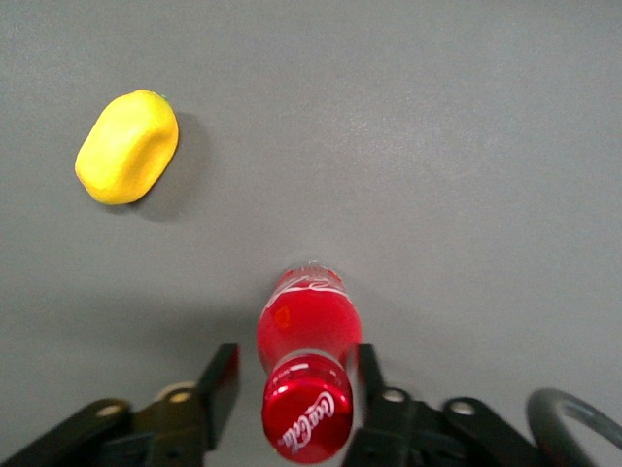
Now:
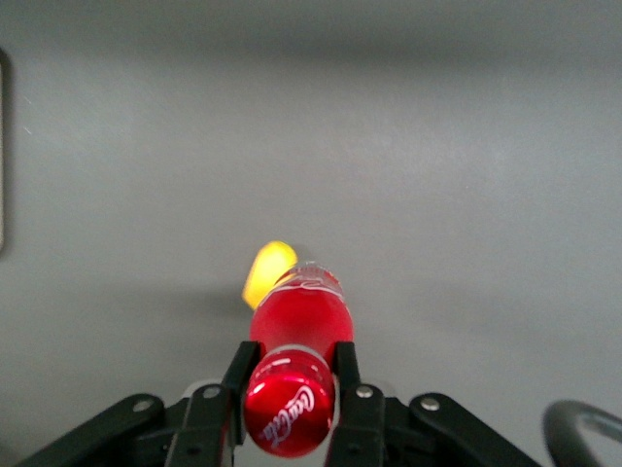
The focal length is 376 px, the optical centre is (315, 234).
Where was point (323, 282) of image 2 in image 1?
moved
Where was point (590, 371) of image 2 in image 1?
[602, 370]
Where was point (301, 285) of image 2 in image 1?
moved
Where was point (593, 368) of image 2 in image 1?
[606, 366]
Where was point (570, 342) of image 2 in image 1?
[579, 323]
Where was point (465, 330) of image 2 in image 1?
[428, 280]
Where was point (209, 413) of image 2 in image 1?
on the gripper
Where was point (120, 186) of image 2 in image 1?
out of view
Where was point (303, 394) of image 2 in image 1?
moved
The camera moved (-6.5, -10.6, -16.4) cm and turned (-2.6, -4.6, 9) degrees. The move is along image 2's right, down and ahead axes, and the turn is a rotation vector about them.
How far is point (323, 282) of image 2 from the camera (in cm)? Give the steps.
Match in image 1: it moved, so can't triangulate
Estimated depth ≈ 18.6 cm
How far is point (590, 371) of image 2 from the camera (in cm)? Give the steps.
Match in image 1: (602, 370)
Lens distortion: small
With the camera's turn undone = (602, 370) rotated by (2.6, 4.6, -9) degrees = (667, 309)
Disparity in x = 667 - 590 = 77 px
Pixels from centre = 667 - 315 = 352 px
Depth = (focal length × move right - pixels from centre × move ahead) / disparity = (376 × (-6.5) - 352 × (-16.4)) / 77 = (-2444 - (-5772.8)) / 77 = 3328.8 / 77 = 43.2 cm
